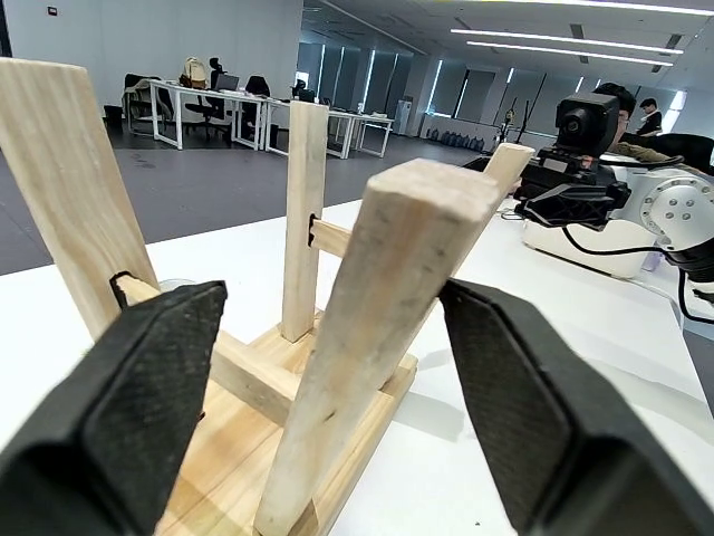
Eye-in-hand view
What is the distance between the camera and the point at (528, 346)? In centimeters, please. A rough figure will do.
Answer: 7 cm
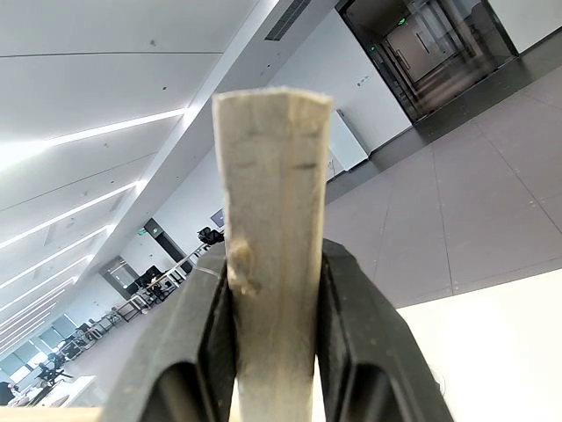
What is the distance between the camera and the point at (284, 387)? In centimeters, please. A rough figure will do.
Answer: 8 cm
